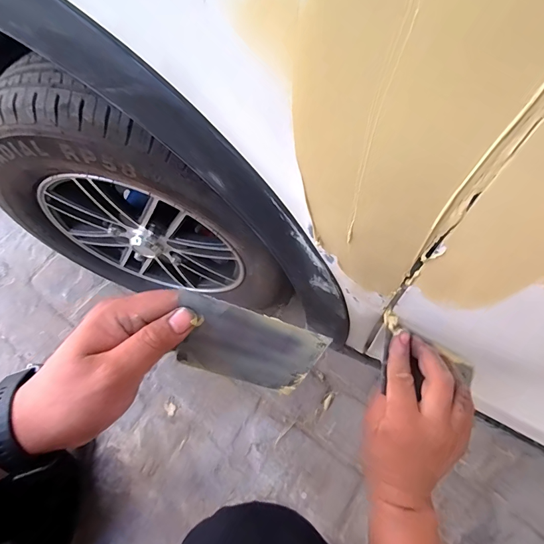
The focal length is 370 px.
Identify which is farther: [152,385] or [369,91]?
[152,385]

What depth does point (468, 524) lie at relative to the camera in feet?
2.293

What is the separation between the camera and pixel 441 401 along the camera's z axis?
339 millimetres

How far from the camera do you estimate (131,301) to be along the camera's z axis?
26.4cm

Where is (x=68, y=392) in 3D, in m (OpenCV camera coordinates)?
(-0.127, 0.075, 0.233)

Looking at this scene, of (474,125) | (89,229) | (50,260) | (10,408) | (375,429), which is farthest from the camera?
(50,260)

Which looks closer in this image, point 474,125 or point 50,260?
point 474,125

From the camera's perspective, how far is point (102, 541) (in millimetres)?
690

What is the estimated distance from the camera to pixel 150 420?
78.8 cm

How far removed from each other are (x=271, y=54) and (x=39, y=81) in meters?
0.360

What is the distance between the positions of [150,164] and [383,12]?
322 millimetres

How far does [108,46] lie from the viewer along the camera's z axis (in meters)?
0.234

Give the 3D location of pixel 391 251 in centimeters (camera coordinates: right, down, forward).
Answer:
(9.1, -1.6, 28.4)

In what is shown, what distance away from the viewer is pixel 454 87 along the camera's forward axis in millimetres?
176

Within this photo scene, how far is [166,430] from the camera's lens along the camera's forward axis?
78.2cm

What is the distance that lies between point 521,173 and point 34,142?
492 mm

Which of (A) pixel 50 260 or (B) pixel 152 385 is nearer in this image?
(B) pixel 152 385

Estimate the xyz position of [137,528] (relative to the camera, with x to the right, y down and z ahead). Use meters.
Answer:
(-0.254, 0.484, 0.702)

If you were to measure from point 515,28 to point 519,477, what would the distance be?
2.904 feet

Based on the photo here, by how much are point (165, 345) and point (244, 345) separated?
69mm

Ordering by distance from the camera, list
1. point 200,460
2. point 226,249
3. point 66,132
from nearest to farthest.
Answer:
point 66,132
point 226,249
point 200,460

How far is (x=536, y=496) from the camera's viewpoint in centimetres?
73.8

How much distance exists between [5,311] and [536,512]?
4.043 ft
